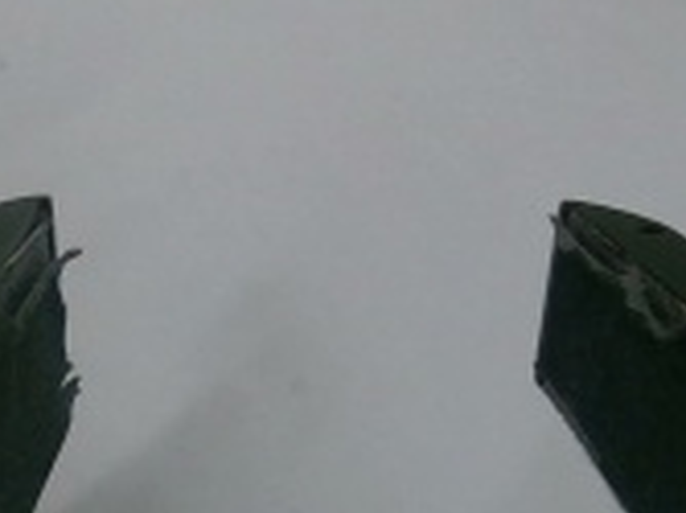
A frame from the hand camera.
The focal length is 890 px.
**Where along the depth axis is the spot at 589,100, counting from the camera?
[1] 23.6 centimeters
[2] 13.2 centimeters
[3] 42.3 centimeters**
[1]

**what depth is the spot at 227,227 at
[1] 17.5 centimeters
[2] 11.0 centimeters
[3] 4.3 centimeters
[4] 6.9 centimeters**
[1]

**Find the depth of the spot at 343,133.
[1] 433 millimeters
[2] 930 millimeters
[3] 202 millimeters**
[3]

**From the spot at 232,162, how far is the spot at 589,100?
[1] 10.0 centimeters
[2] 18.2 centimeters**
[1]

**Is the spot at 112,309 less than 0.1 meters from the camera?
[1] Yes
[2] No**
[2]

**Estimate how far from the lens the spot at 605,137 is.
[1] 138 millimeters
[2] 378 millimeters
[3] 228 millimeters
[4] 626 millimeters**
[3]

